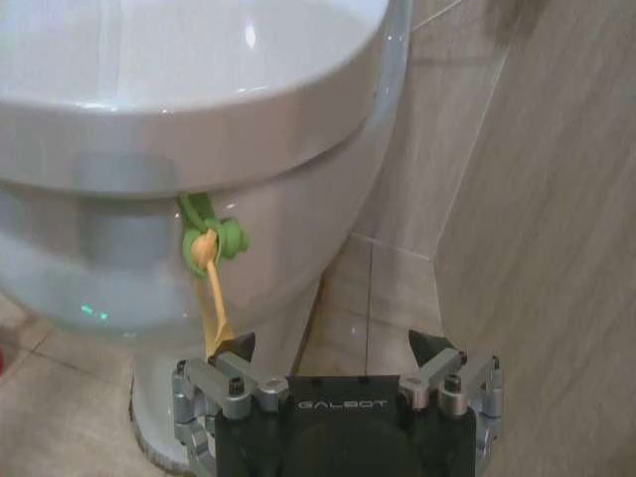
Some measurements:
[request] How far away from the viewer does point column 17, row 173 sit? Use millimetres.
[reply] 147 millimeters.
[request] Looking at this photo, what's the depth of point column 34, row 200? Use millimetres.
[reply] 163 millimeters.
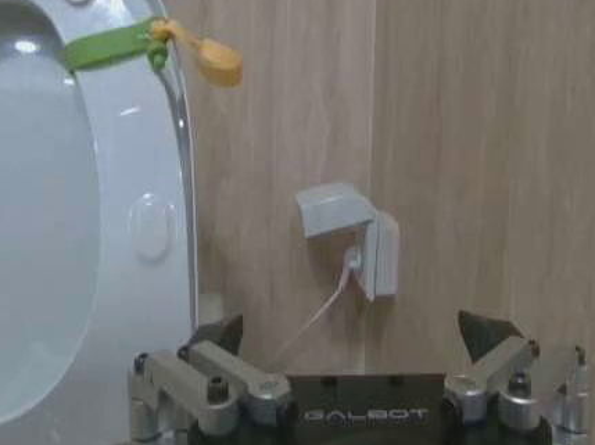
[request] How far away from the viewer does point column 339, row 309 sit? Use millimetres.
[reply] 769 millimeters.
[request] Looking at this photo, what's the depth of point column 63, row 140? Use millimetres.
[reply] 474 millimeters.
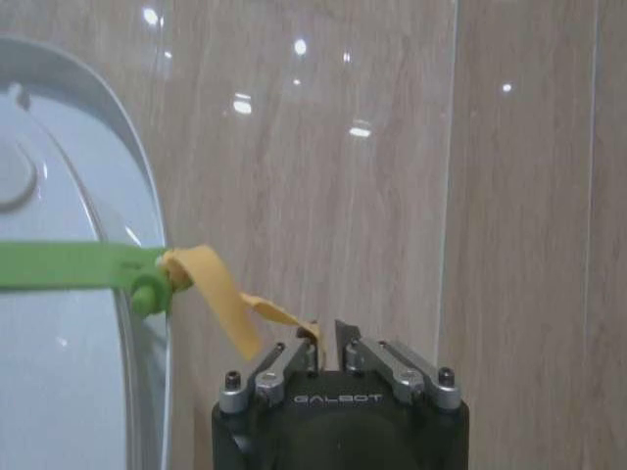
[request] How far away from the viewer does point column 317, row 93 sit? Use millimetres.
[reply] 507 millimeters.
[request] Looking at this photo, what's the depth of point column 302, row 171? Use millimetres.
[reply] 486 millimeters.
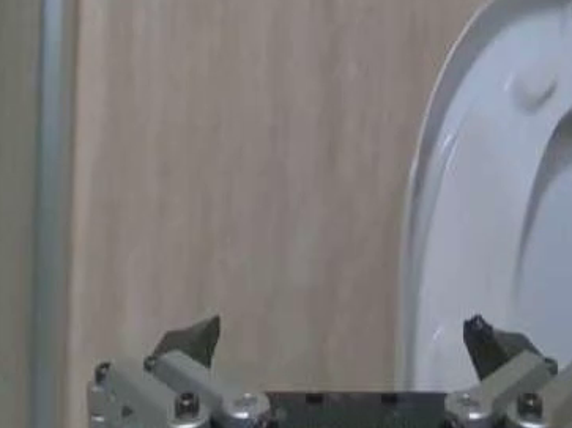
[request] How far away from the viewer does point column 211, row 118 sit? Use millimetres.
[reply] 688 millimeters.
[request] Looking at this photo, what's the depth of point column 533, row 14? Use millimetres.
[reply] 493 millimeters.
